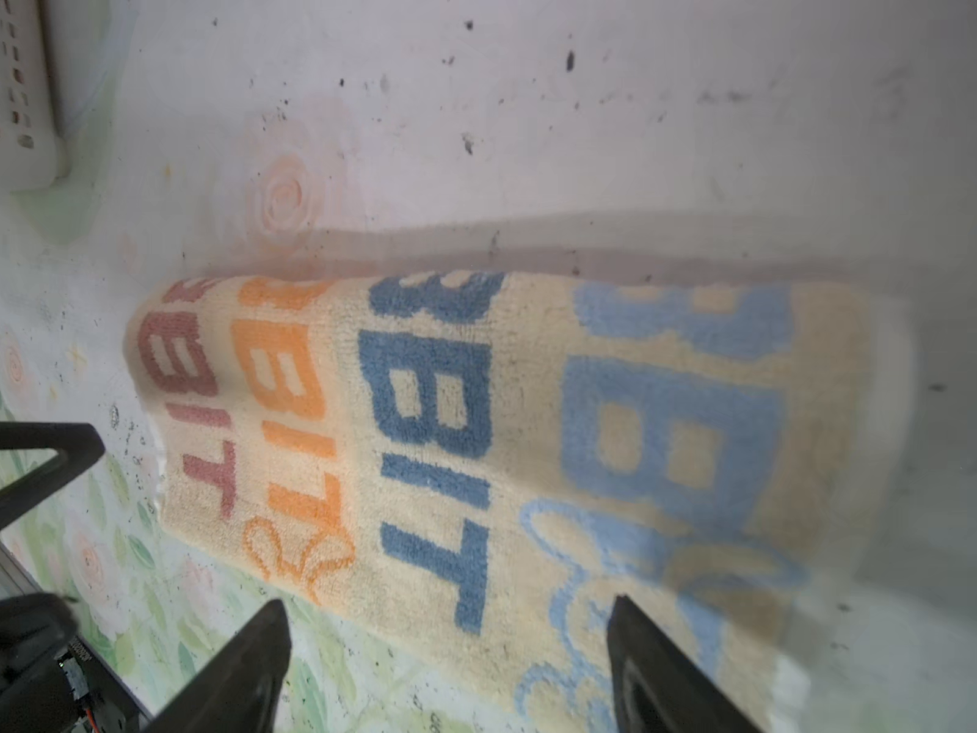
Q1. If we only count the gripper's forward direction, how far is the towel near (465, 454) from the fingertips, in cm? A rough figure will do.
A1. approximately 4 centimetres

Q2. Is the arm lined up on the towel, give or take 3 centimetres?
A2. yes

